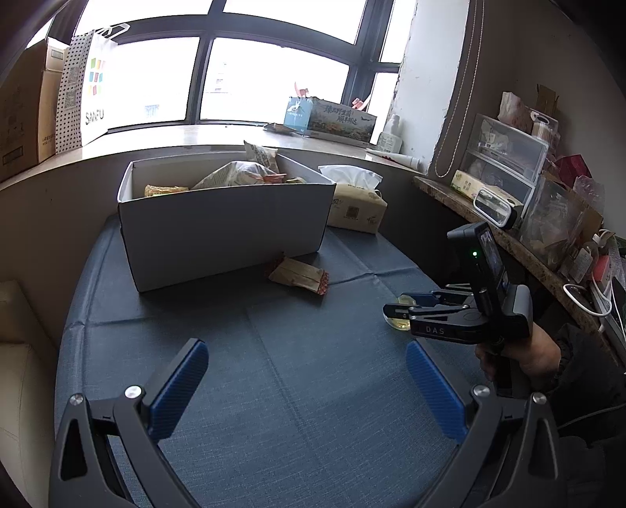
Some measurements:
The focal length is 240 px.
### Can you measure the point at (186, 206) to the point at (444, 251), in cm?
About 116 cm

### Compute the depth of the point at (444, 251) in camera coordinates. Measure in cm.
About 106 cm

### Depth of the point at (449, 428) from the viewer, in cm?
About 6 cm

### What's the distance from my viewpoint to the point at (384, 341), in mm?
About 273 mm

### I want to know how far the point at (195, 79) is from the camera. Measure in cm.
About 63 cm

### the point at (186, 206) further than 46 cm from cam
Nope

